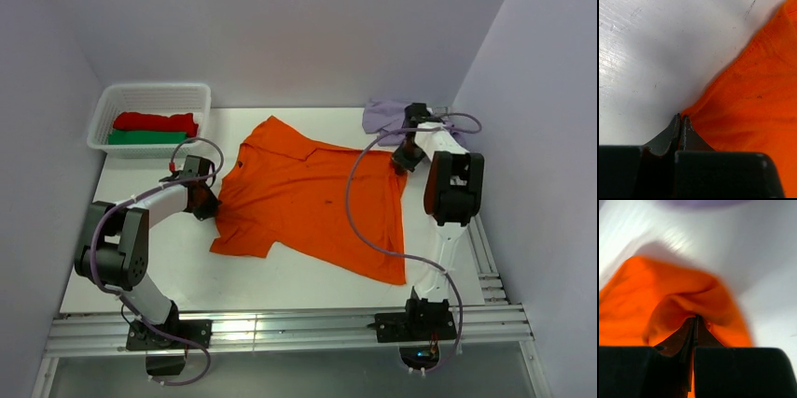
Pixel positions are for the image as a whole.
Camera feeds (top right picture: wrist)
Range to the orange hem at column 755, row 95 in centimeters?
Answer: 15.7 cm
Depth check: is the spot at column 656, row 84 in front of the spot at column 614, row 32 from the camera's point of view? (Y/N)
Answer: N
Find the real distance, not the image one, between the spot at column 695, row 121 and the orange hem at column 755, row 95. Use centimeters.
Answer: 6.3 cm
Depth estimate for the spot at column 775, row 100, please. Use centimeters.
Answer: 16.7 cm
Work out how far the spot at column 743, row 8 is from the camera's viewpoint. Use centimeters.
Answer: 12.3 cm
